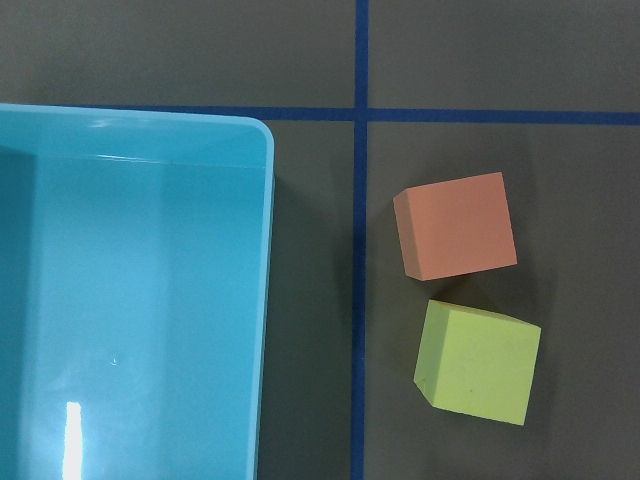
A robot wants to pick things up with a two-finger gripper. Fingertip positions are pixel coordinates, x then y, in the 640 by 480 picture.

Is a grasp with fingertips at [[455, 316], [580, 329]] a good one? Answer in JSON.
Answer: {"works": false, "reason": "finger_hits_object"}

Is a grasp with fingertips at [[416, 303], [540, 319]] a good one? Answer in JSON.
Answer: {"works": true}

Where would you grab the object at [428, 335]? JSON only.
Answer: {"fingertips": [[462, 415], [478, 296]]}

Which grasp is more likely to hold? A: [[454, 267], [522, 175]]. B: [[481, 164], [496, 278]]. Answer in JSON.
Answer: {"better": "B", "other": "finger_hits_object"}

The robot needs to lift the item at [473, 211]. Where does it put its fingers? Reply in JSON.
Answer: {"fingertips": [[438, 172], [466, 281]]}

